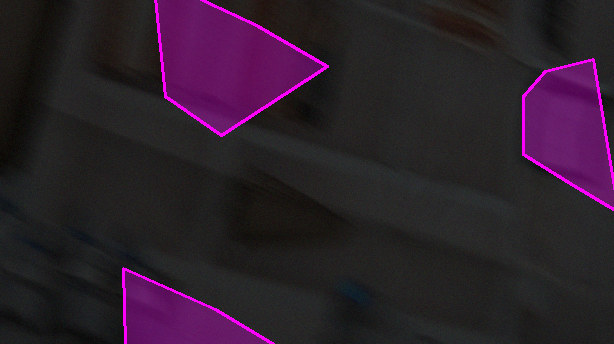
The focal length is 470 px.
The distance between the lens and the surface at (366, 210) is 21.7 in.
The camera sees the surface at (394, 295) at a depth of 22.0 in.
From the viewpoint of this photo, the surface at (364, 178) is 22.1 in away.
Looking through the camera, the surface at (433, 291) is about 22.7 in away.
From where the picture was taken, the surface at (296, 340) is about 19.7 in away.
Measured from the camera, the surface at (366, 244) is 21.7 in away.
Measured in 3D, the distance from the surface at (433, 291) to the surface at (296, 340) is 6.6 in.
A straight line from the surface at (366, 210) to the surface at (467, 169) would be 5.5 in long.
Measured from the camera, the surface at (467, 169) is 24.6 in away.
